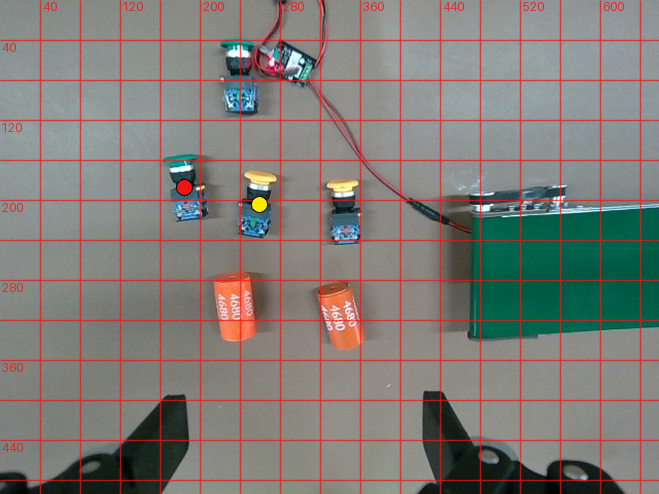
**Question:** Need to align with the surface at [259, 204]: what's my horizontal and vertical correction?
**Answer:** Left: 8.0 cm, then up: 9.1 cm

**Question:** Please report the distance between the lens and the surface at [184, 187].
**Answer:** Roughly 48.2 cm

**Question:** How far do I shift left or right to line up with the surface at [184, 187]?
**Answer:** Left: 17.1 cm

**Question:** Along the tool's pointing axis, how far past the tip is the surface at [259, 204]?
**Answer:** Roughly 33.1 cm

